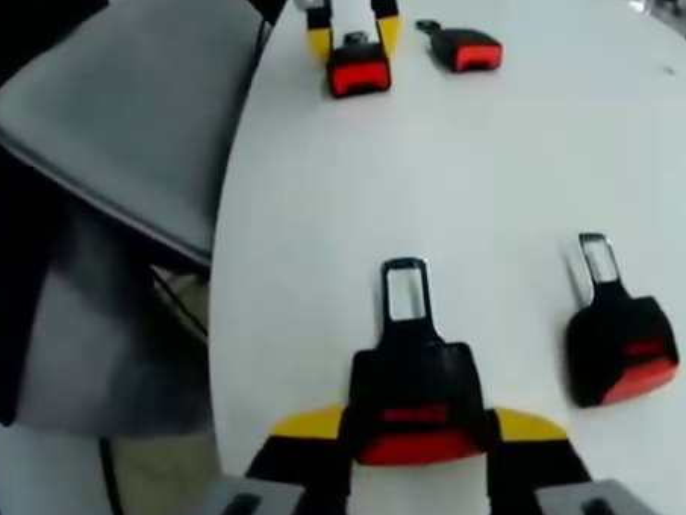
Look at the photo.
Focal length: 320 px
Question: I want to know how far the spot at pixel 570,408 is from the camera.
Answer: Approx. 0.105 m

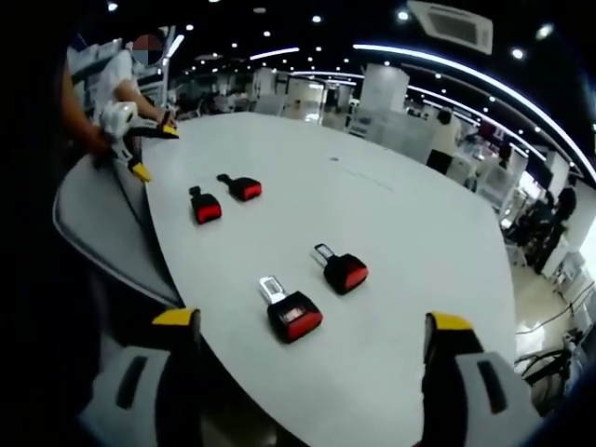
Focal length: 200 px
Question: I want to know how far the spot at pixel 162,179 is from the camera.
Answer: Approx. 0.451 m

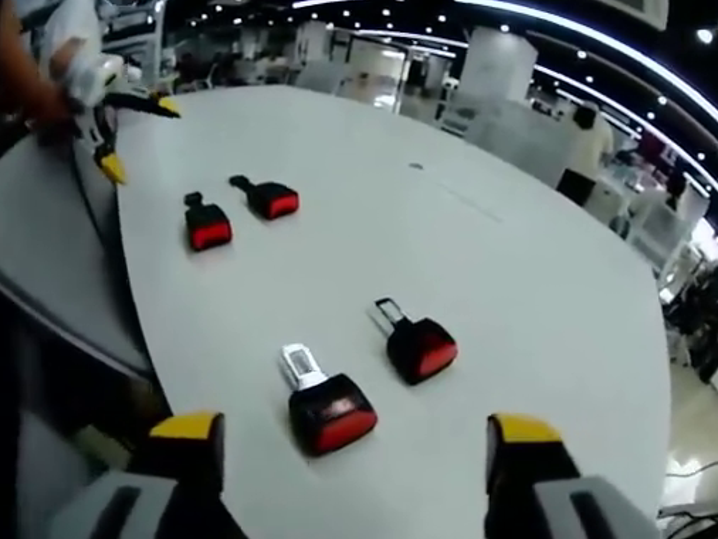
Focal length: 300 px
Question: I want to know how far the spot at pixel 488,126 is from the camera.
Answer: Approx. 1.109 m

